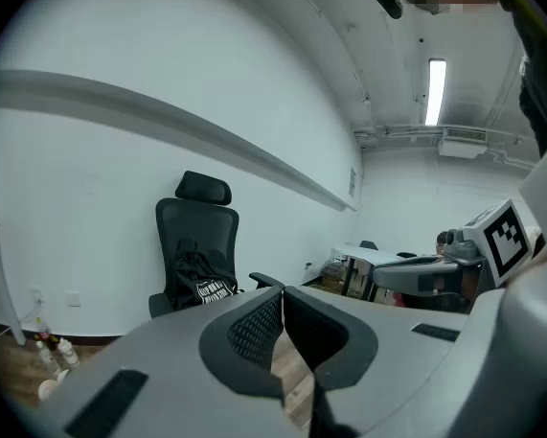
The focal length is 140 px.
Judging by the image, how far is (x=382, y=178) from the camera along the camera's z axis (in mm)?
2805

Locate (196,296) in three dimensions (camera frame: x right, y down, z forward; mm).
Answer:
(-313, 315, 512)

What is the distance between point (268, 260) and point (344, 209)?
2.11 m

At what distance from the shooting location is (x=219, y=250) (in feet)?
2.81

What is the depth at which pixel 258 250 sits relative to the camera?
48.88 inches

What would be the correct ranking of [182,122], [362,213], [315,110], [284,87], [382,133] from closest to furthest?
[182,122]
[284,87]
[315,110]
[382,133]
[362,213]

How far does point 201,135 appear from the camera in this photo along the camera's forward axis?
77.7cm

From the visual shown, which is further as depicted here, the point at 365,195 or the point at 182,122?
the point at 365,195

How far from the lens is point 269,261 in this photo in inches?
53.58

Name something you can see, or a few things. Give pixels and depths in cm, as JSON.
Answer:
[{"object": "bag", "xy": [199, 282], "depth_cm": 58.1}]

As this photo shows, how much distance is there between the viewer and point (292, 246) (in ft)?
5.26

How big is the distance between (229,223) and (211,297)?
18.82 inches

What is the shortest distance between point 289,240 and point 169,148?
1.32 meters

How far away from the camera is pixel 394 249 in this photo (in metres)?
2.47

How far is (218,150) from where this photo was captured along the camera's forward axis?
34.89 inches

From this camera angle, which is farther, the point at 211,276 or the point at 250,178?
the point at 250,178

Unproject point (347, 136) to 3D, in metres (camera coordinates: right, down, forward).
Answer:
(1.322, -1.492, 2.213)

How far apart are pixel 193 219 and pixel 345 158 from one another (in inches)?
95.59
